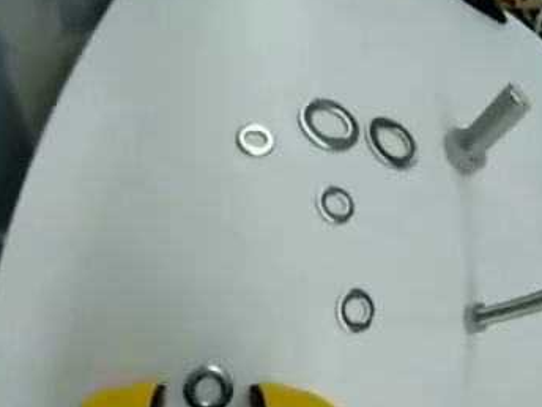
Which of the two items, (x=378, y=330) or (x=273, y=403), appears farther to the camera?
(x=378, y=330)

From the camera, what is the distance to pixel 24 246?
0.396 feet

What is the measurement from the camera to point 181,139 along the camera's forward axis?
0.526 feet

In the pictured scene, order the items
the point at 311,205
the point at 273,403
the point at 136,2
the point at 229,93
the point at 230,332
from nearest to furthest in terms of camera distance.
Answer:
the point at 273,403 < the point at 230,332 < the point at 311,205 < the point at 229,93 < the point at 136,2

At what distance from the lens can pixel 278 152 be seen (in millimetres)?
168

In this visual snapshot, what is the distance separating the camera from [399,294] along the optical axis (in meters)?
0.149

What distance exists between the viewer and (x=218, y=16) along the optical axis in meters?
0.214

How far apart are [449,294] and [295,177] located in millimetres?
102

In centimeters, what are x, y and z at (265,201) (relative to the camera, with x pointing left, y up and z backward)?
(0.2, 0.1, -15.4)

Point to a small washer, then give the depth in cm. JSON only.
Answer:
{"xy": [210, 390], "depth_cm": 11.4}

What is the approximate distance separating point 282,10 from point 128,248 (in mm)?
211

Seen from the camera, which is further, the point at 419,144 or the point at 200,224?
the point at 419,144

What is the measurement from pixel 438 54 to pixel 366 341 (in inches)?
10.15

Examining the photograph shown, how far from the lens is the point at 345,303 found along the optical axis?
141 millimetres

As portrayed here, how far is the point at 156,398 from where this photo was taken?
8.4 centimetres

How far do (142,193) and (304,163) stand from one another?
8.0cm

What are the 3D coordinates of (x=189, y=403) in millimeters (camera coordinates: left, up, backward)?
(28, -77, -110)

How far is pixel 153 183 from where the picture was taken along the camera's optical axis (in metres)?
0.147

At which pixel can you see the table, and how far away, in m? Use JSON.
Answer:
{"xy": [152, 92], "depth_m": 0.171}
